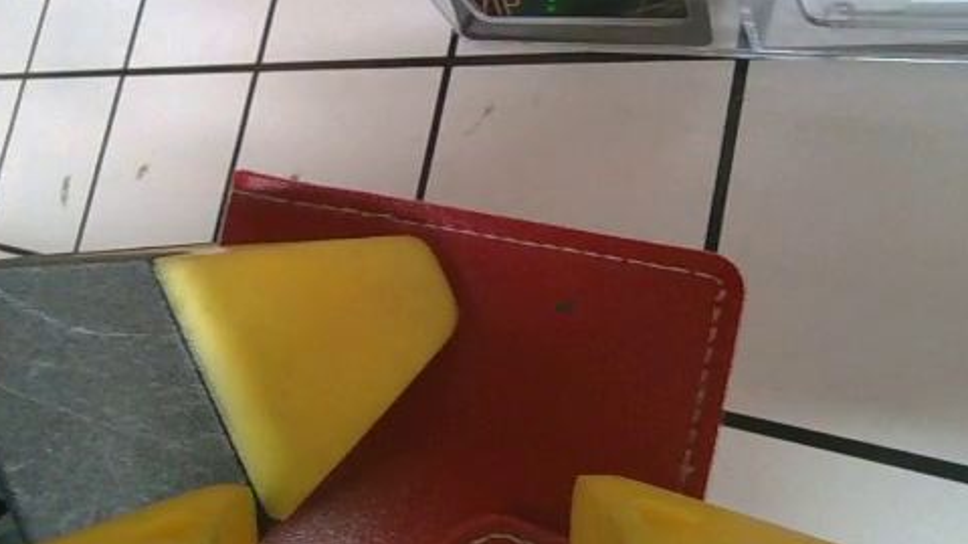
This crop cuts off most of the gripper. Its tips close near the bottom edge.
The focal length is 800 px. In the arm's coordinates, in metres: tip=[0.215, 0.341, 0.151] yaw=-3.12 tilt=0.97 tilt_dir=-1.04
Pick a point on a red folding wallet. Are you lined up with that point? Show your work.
Red folding wallet: pixel (585, 365)
Where the gripper would land, going straight down: (736, 512)
Gap right in the picture ≈ 0.012 m (measured in the arm's xy plane; from this camera angle, the point appears left of the landing spot)
Gap up in the picture ≈ 0.021 m
Picture right, in the arm's axes = (cos(yaw), sin(yaw)) = (cos(-3.12), sin(-3.12)) = (-1.000, -0.022)
Picture up, in the arm's axes = (-sin(yaw), cos(yaw)) = (0.022, -1.000)
Move = gap right × picture right + gap up × picture up = 0.012 × (-1.000, -0.022) + 0.021 × (0.022, -1.000) = (-0.012, -0.021) m
New position = tip + move = (0.215, 0.341) + (-0.012, -0.021) = (0.203, 0.320) m
Distance to move = √((-0.012)² + (-0.021)²) = 0.024 m
Lined up (within 0.02 m)? 0.024 ≥ 0.02, so no
